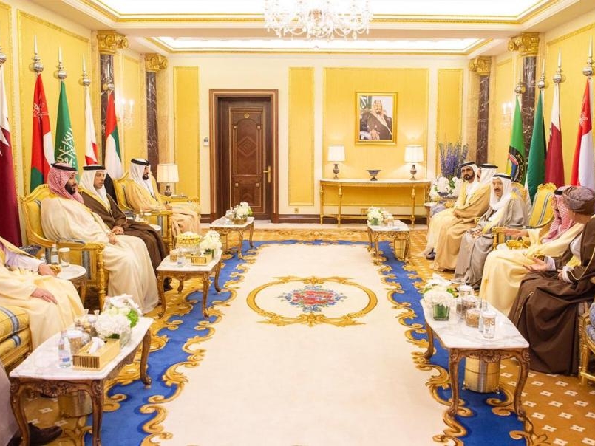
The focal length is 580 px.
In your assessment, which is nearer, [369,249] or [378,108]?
[369,249]

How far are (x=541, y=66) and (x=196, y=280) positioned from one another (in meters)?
6.31

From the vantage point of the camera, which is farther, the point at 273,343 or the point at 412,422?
the point at 273,343

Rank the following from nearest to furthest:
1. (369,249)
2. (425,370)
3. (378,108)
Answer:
(425,370) → (369,249) → (378,108)

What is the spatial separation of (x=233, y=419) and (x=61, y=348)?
48.0 inches

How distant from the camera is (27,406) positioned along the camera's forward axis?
3.96m

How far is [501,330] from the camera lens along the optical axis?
409 centimetres

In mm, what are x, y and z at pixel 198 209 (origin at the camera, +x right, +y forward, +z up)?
(-1773, 10382, 245)

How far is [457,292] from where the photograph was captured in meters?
4.56

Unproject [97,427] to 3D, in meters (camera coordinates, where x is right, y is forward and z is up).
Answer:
(-1.14, 3.27, -1.17)

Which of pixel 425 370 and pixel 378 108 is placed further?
pixel 378 108

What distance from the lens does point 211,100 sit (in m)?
12.6

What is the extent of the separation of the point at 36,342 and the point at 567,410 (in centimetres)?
378

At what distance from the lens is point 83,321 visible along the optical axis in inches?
144

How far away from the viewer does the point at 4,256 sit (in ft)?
15.2

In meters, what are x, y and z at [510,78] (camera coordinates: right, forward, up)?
(3.95, 11.07, 2.69)

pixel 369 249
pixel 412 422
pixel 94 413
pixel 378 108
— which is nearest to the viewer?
pixel 94 413

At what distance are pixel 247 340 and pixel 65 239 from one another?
7.49 feet

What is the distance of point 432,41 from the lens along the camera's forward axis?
12.2 metres

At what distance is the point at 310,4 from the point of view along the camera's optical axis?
6.45 meters

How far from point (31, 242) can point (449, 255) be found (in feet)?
18.1

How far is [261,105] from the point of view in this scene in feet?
42.5

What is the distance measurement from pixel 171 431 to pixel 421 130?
10.4m
